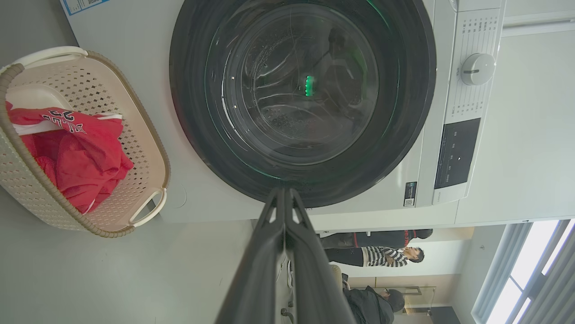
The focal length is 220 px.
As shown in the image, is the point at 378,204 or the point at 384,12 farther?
the point at 378,204

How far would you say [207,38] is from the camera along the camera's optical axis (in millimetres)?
352

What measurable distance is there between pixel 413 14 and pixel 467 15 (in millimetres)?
112

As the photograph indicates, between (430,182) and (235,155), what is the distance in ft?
1.399

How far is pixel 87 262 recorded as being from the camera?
42.8 cm

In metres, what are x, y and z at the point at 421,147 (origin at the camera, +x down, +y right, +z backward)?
(-0.049, 0.269, -0.447)

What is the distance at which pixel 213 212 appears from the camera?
0.547 meters

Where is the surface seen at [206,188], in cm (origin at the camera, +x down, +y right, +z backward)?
(3.9, -19.3, -51.4)

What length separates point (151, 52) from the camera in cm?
37.9

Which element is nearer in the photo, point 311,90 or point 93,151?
point 93,151

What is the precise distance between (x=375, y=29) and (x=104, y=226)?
524mm

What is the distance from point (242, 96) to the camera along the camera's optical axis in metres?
0.437

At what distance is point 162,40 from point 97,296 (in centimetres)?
52.9

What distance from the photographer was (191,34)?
34.5 cm

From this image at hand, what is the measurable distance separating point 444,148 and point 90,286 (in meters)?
0.784

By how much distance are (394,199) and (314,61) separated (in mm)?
344

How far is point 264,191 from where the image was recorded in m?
0.461

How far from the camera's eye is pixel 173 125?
0.443 meters

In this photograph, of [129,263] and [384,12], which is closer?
[384,12]

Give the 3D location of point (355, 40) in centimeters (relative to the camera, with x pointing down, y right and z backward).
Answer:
(-22.0, 11.1, -36.6)

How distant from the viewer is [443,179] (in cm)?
48.5
